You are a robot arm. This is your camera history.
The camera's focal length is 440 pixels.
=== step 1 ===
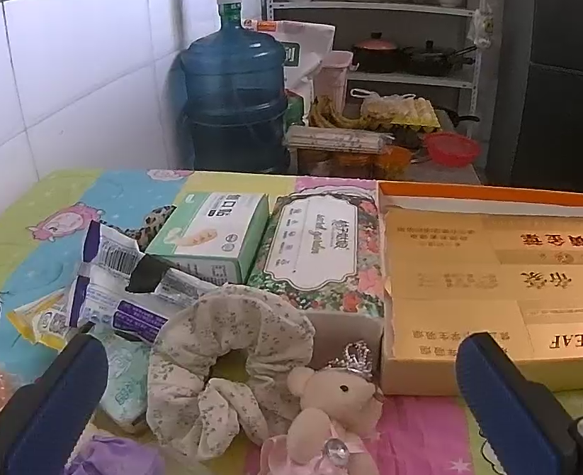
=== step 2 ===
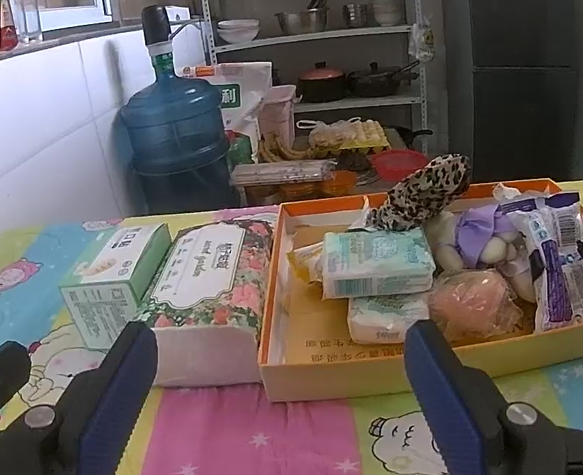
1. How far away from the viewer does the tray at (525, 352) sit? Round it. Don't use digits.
twenty-four centimetres
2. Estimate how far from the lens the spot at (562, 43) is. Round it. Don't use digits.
one hundred fifty-seven centimetres
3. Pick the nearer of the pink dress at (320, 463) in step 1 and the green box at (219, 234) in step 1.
the pink dress
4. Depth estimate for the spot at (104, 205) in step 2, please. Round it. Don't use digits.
ninety-six centimetres
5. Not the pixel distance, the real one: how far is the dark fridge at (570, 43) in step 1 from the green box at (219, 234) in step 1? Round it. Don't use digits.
one hundred ninety-two centimetres
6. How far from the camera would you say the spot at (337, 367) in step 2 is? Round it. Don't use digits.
twenty-four centimetres
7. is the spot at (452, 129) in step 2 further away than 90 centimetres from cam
yes
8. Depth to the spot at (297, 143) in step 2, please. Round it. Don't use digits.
one hundred fifty-six centimetres
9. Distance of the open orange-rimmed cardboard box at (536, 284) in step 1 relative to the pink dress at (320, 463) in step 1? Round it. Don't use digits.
twenty-five centimetres
